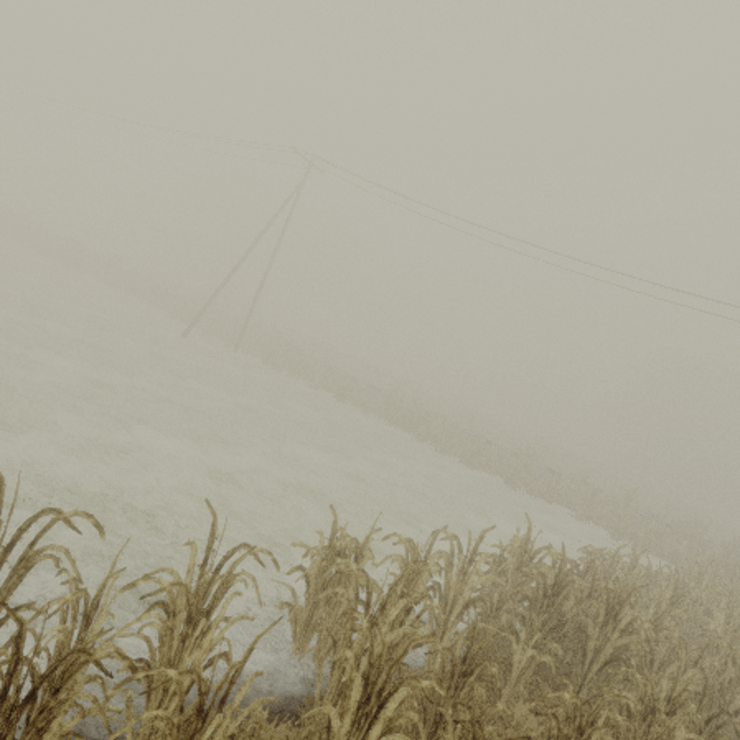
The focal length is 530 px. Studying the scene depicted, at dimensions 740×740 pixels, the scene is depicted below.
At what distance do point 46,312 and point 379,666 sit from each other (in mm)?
23003

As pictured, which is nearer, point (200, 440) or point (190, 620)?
point (190, 620)

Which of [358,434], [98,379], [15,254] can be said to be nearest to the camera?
[98,379]

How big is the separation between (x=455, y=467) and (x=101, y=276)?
29.4m

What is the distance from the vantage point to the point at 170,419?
14734mm

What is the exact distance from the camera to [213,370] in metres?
25.6

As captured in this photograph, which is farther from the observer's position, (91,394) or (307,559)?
(91,394)

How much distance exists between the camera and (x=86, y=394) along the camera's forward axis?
13.6m

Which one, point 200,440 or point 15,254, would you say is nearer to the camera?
point 200,440

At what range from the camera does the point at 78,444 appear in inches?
410

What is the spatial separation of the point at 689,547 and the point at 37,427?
24208mm

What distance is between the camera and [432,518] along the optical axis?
53.9ft

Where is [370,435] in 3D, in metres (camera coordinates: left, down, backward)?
(-0.02, 3.24, -26.25)

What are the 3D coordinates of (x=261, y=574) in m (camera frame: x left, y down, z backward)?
(1.66, 3.13, -8.23)

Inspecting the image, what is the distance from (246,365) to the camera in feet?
104

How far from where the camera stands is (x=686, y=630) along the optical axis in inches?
467

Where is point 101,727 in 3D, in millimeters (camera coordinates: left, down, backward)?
(2158, 2873, -4380)

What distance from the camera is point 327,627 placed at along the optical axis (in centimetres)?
624

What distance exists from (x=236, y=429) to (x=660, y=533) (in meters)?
19.1

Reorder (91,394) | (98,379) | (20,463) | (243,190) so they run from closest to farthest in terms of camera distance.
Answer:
(20,463) < (91,394) < (98,379) < (243,190)
